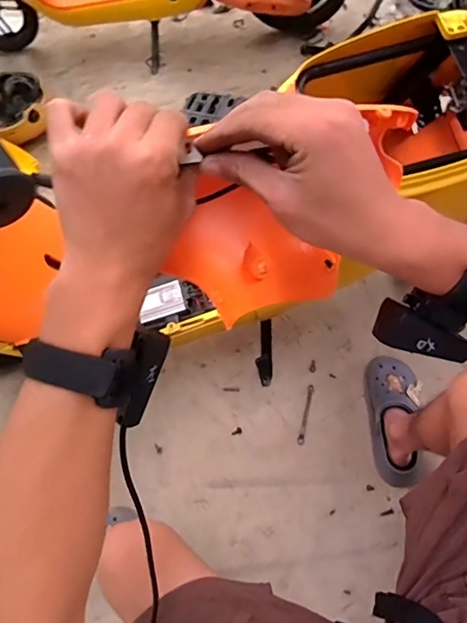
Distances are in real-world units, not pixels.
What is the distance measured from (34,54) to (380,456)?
210.7cm

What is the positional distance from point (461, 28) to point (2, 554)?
2.753 feet

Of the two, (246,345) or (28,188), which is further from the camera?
(246,345)

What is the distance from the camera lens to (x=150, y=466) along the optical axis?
1.023 metres

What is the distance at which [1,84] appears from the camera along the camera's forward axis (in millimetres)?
1676

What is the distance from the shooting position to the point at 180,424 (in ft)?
3.498

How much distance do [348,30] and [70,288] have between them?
2.027 meters

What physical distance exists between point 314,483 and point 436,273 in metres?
0.796

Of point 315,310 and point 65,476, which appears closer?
point 65,476

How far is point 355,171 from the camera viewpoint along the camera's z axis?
26.7cm

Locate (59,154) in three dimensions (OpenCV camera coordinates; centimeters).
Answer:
(-10.2, -9.2, 28.9)

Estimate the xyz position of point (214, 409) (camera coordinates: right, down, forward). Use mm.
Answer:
(-42, 224, 1080)

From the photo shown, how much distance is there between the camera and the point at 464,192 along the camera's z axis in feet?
2.591

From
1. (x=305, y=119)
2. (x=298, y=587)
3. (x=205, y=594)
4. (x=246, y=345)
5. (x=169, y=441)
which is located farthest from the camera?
(x=246, y=345)

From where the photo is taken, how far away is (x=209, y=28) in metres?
1.986

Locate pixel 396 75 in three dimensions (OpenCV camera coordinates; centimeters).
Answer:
(27.3, -39.4, 81.0)

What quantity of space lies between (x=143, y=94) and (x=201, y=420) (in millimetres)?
1267

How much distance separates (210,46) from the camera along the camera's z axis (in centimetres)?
192.7

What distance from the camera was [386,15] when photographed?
1.914m

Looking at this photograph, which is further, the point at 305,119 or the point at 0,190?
the point at 305,119

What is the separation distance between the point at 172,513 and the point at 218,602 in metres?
0.494

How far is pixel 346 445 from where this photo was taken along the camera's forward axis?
1017 mm

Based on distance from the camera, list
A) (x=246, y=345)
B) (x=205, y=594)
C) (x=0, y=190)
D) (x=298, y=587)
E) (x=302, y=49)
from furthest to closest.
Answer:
(x=302, y=49) > (x=246, y=345) > (x=298, y=587) > (x=205, y=594) > (x=0, y=190)
